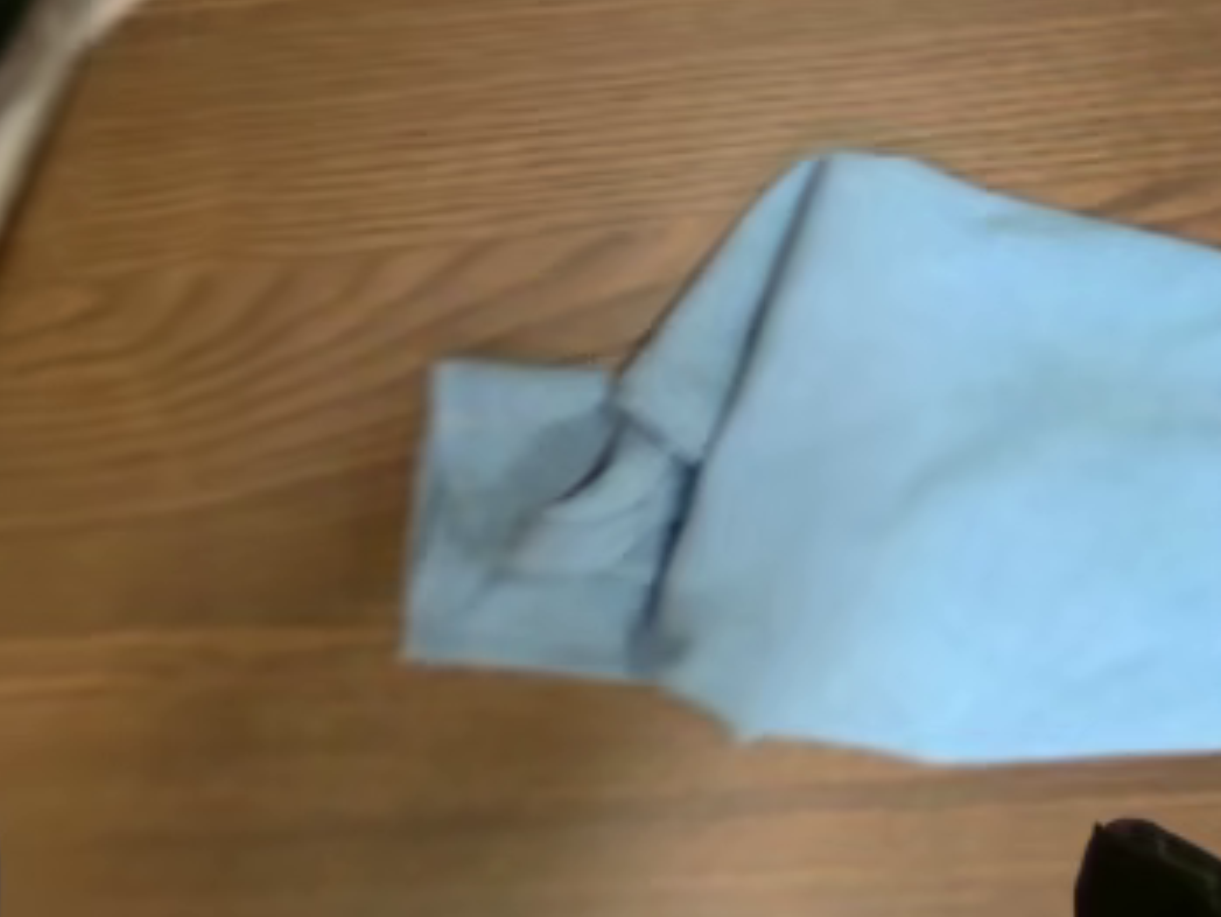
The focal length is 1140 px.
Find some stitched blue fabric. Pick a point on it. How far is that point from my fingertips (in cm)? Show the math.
Where the fingertips would meet: at (532, 860), depth ≈ 9.5 cm
Stitched blue fabric: at (1023, 488), depth ≈ 37.4 cm
Ahead = object depth - fingertip depth = 37.4 - 9.5 = 27.9 cm
Right of the fingertips ≈ 15.9 cm
Down from the fingertips ≈ -2.4 cm
Distance = √(ahead² + right² + down²) = √(27.9² + 15.9² + (-2.4)²) = 32.2 cm
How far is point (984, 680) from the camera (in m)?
0.378
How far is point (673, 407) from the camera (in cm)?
35.2
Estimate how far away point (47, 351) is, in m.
0.394
